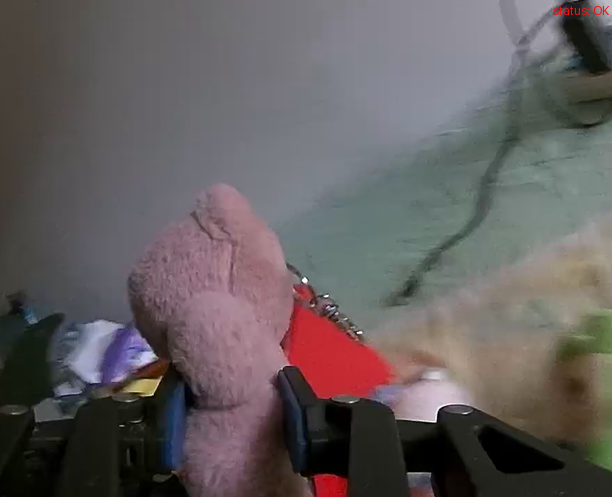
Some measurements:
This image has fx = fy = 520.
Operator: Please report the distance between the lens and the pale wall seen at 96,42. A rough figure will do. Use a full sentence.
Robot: The pale wall seen at 96,42 is at a depth of 63 centimeters.
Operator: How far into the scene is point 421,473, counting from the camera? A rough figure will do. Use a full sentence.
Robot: From the lens, point 421,473 is about 9 centimeters away.
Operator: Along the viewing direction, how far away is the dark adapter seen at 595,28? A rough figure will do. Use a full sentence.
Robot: The distance from the camera to the dark adapter seen at 595,28 is 38 centimeters.
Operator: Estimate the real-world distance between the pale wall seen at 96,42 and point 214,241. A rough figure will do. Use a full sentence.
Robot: The distance separating the pale wall seen at 96,42 and point 214,241 is roughly 62 centimeters.
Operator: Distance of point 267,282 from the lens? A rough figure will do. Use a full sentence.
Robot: The picture puts point 267,282 at a depth of 15 centimeters.
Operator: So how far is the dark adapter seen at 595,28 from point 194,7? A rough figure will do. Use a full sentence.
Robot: Measured in 3D, the distance from the dark adapter seen at 595,28 to point 194,7 is 46 centimeters.
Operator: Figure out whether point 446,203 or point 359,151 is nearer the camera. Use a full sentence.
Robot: Depth-wise, of point 359,151 and point 446,203, the nearer is point 446,203.
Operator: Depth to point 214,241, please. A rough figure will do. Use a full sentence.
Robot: In this image, the depth of point 214,241 is roughly 14 centimeters.
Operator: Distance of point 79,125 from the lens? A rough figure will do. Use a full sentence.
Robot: The distance from the camera to point 79,125 is 73 centimeters.
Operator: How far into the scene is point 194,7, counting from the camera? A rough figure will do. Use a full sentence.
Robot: From the viewpoint of this photo, point 194,7 is 59 centimeters away.
